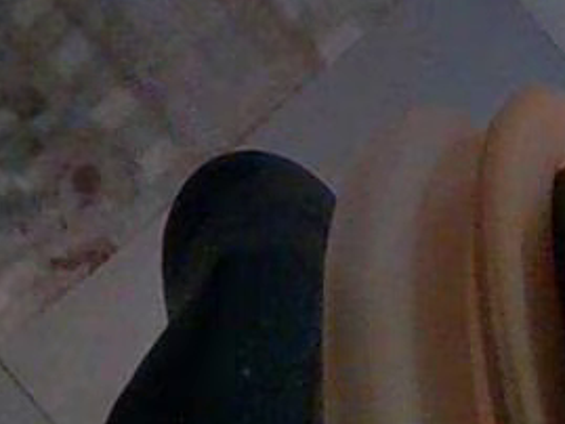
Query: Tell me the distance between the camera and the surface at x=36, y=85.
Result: 684 mm
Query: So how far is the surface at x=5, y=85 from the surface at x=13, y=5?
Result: 63 mm
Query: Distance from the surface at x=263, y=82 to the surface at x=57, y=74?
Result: 160 mm
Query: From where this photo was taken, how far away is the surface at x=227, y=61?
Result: 680 mm
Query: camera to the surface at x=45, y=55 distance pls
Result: 682 mm
